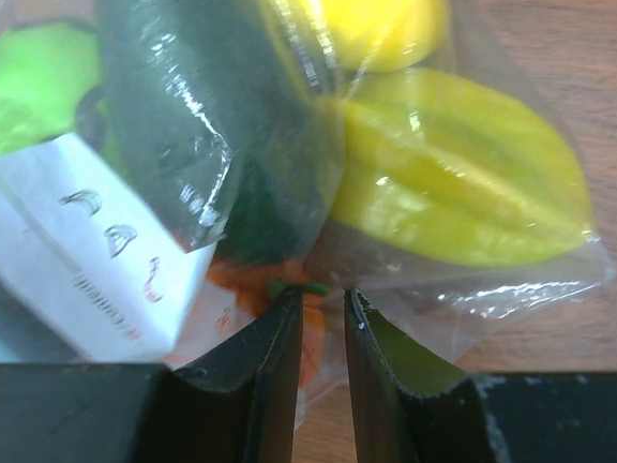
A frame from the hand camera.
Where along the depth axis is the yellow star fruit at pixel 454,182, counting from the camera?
15.3 centimeters
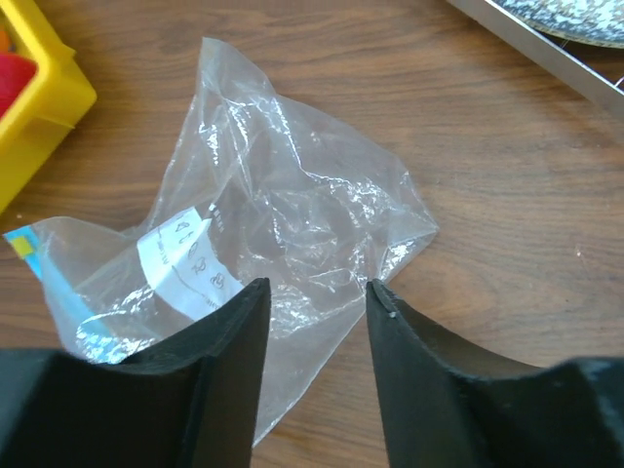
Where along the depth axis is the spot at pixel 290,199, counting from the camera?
30.0 centimeters
